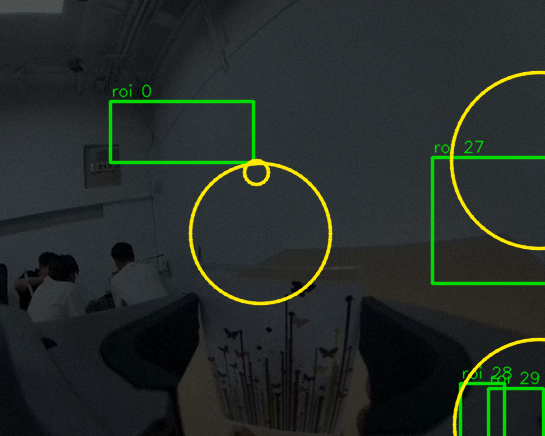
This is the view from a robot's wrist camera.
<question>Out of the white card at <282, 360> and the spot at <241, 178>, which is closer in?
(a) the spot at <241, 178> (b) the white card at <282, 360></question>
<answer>(b) the white card at <282, 360></answer>
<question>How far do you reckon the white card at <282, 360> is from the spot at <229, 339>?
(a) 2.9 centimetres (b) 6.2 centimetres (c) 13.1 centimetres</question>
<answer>(a) 2.9 centimetres</answer>
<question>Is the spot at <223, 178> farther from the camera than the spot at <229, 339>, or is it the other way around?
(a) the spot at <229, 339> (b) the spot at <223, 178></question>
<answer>(b) the spot at <223, 178></answer>
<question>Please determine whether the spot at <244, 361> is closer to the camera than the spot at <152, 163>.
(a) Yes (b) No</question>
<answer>(a) Yes</answer>
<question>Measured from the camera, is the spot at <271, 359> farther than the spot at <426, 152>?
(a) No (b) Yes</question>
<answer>(a) No</answer>
